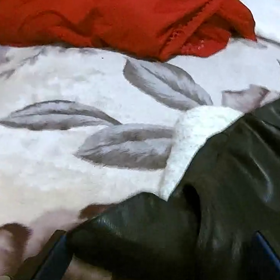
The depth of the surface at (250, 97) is 60.1 centimeters.
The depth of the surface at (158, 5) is 64.0 centimeters.
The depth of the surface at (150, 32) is 63.2 centimeters.
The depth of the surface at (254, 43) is 80.1 centimeters.
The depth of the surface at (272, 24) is 84.5 centimeters.
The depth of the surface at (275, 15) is 88.1 centimeters.
